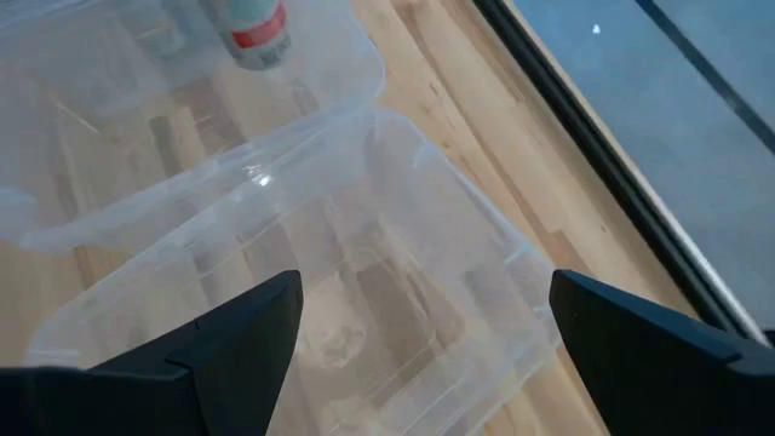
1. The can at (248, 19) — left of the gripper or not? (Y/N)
Y
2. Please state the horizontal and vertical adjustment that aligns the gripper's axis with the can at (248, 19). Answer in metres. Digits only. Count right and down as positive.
(-0.117, -0.092)
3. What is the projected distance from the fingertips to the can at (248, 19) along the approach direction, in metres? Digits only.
0.219
